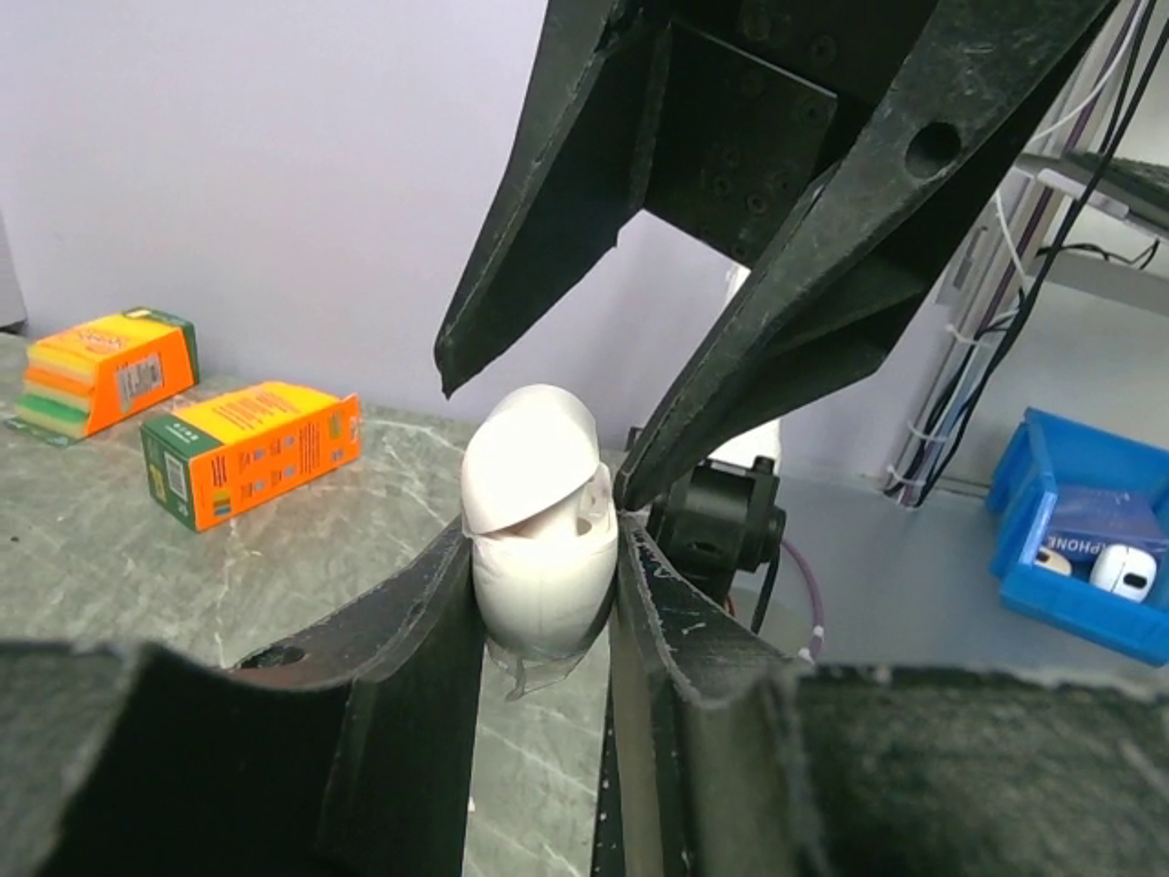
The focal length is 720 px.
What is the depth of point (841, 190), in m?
0.117
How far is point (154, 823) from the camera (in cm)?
3.3
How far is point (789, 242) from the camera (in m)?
0.121
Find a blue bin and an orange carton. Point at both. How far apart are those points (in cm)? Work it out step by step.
Blue bin: pixel (1089, 457), depth ~ 73.6 cm
Orange carton: pixel (229, 452), depth ~ 54.4 cm
Offset across the image ~ 79.8 cm
Depth offset = 73.6 - 54.4 = 19.2 cm
Straight-line distance = sqrt(offset across the image**2 + depth offset**2) = sqrt(79.8**2 + 19.2**2) = 82.1 cm
